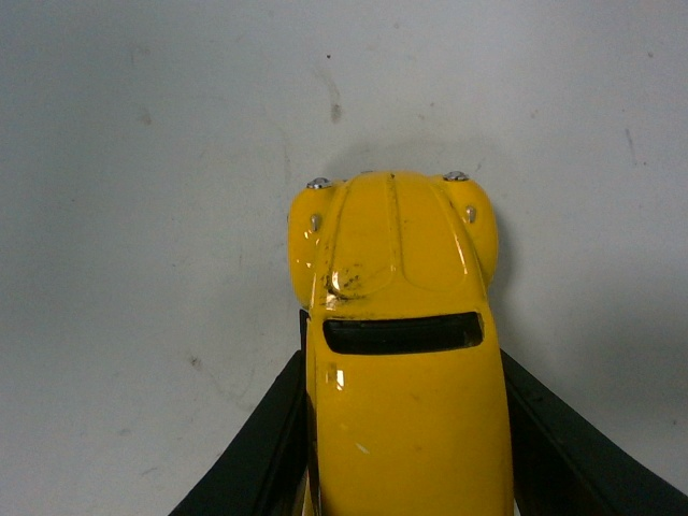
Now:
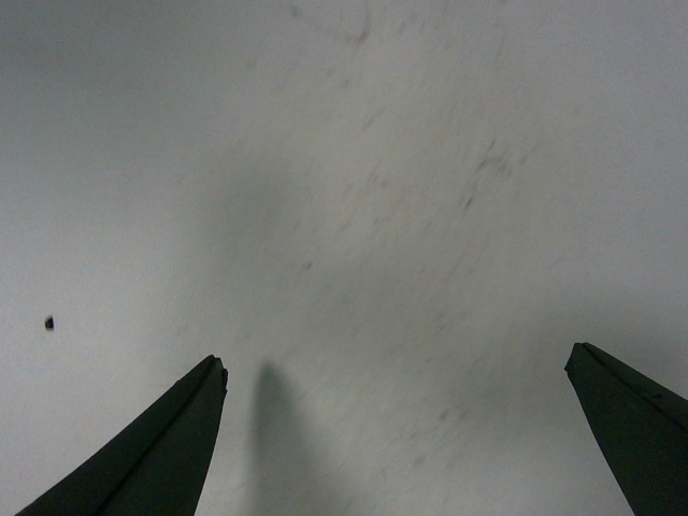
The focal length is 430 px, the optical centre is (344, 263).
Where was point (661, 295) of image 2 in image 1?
out of view
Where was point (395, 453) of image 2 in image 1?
out of view
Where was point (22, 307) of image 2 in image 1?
out of view
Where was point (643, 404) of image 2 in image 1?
on the gripper
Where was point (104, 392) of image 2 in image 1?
out of view
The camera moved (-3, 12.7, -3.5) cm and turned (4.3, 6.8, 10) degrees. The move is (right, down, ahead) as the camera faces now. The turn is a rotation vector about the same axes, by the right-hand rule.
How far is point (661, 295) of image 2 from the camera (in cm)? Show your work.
In image 1: out of view, so can't triangulate
Estimated depth ≈ 13.0 cm
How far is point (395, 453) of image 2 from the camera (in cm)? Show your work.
In image 1: out of view, so can't triangulate
Estimated depth ≈ 11.5 cm
